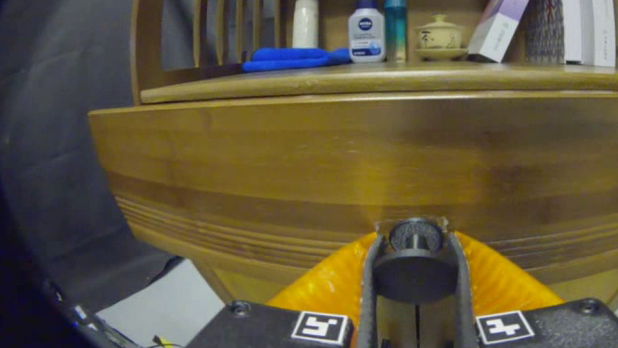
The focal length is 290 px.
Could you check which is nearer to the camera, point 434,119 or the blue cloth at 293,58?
The nearer one is point 434,119.
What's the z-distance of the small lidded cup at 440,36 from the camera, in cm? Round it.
Looks like 34 cm.
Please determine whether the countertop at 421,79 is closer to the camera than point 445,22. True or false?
True
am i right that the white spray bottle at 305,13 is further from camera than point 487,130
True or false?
True
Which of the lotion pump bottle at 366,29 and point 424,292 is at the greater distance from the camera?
The lotion pump bottle at 366,29 is further.
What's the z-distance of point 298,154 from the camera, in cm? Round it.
Approximately 15 cm.
